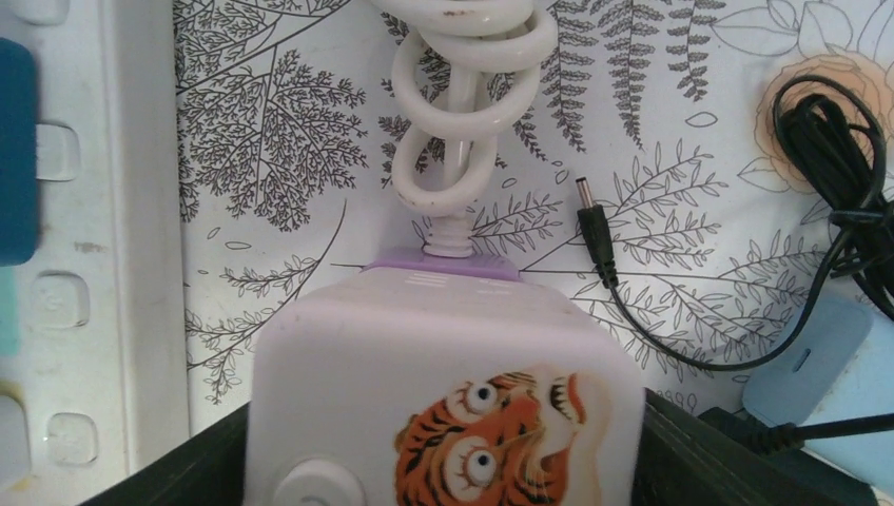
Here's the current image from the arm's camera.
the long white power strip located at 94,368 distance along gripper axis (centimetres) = 3.0
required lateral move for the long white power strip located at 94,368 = left
